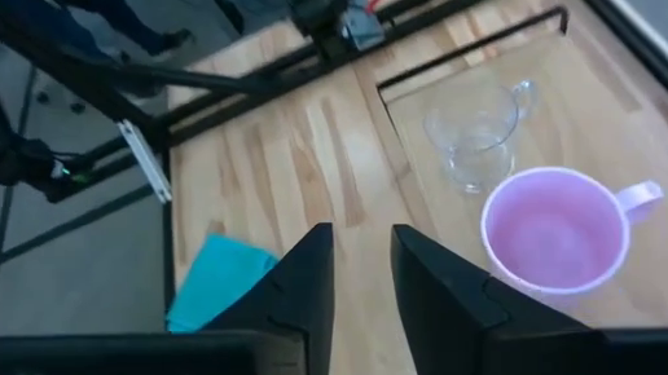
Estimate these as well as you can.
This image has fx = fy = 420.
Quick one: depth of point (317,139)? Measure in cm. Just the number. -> 67.5
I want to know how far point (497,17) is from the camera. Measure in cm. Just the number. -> 65.0
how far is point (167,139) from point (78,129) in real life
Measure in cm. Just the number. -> 185.0
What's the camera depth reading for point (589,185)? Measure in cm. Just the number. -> 28.1
